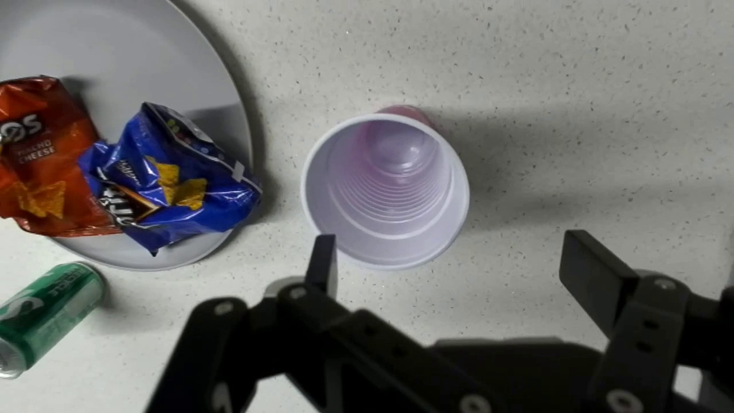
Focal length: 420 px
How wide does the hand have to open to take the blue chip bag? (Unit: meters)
To fit around the blue chip bag, the fingers should spread 0.100 m.
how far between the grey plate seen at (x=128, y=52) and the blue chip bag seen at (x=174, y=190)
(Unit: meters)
A straight line from the grey plate seen at (x=128, y=52) to the blue chip bag seen at (x=174, y=190) would be 0.121 m long.
